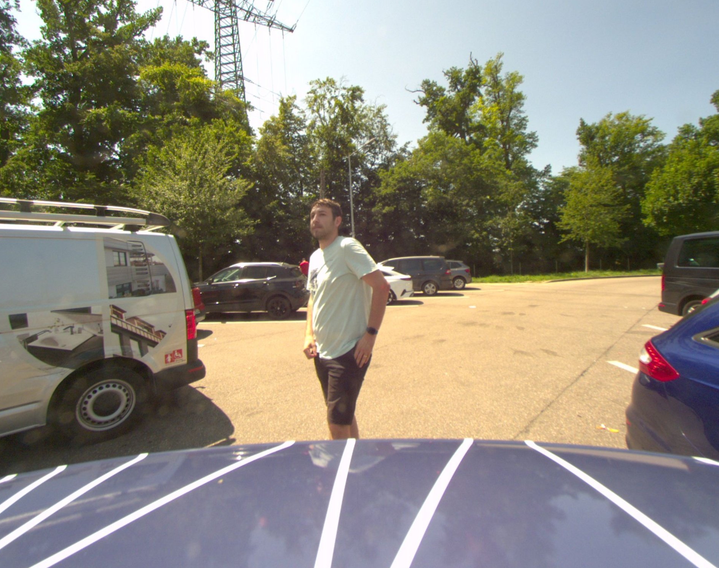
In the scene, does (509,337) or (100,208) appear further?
(100,208)

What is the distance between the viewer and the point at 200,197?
17357 millimetres

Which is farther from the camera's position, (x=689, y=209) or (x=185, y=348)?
(x=689, y=209)

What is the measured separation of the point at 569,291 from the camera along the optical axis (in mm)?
16256

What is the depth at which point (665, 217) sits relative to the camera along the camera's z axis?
84.4ft

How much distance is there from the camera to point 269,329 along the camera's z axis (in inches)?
348

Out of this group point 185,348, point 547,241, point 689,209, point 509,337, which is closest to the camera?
point 185,348

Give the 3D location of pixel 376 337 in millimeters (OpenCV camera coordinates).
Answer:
(98, 309, 2039)

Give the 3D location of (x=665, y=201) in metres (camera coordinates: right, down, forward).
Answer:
(21.92, -5.98, 25.08)

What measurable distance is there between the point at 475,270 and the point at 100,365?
32.3 metres

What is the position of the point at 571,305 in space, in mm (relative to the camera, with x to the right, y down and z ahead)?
(6993, 700, 11686)

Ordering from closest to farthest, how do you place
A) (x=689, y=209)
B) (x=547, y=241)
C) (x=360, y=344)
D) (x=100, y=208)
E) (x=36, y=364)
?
1. (x=360, y=344)
2. (x=36, y=364)
3. (x=100, y=208)
4. (x=689, y=209)
5. (x=547, y=241)

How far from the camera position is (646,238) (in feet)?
120

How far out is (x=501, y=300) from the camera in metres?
13.5

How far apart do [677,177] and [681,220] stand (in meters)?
3.15

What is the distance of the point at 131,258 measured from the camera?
324cm

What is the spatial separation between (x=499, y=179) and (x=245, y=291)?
88.2 ft

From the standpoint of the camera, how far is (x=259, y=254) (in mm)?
22515

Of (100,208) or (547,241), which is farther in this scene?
(547,241)

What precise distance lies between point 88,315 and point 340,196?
27.6m

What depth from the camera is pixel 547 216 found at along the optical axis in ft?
110

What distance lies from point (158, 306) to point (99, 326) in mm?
488

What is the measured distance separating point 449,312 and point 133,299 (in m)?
9.02
